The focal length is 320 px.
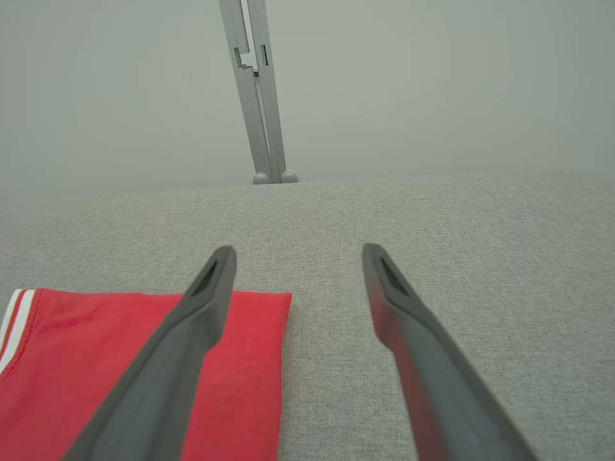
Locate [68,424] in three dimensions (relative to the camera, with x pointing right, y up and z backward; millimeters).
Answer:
(-142, -117, -175)

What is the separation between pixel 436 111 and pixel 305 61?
0.893 ft

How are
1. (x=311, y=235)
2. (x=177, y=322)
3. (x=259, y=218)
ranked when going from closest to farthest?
(x=177, y=322) < (x=311, y=235) < (x=259, y=218)

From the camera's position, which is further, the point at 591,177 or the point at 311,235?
the point at 591,177

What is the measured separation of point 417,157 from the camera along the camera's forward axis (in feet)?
2.272

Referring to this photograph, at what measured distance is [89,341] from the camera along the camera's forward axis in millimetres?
209

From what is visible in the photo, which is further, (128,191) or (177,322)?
(128,191)

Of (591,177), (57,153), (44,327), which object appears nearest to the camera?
(44,327)

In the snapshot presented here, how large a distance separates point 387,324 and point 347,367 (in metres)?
0.145

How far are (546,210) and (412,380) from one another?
1.171 ft

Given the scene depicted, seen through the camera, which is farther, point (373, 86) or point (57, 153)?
point (57, 153)

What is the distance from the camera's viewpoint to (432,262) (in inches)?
11.26

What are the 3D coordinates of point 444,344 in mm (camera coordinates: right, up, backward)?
(31, -25, -73)

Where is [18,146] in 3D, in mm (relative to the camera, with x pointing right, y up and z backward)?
(-723, 210, -725)

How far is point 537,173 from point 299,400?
0.415 metres

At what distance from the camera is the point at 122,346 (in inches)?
8.32

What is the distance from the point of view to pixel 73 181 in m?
0.779

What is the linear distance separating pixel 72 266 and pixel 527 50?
76.2cm

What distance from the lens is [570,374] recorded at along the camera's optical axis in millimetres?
206

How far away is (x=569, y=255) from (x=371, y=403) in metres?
0.226

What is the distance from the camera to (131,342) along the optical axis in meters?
0.214

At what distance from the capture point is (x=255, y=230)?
1.115 ft

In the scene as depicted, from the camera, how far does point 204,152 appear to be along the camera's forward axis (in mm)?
712
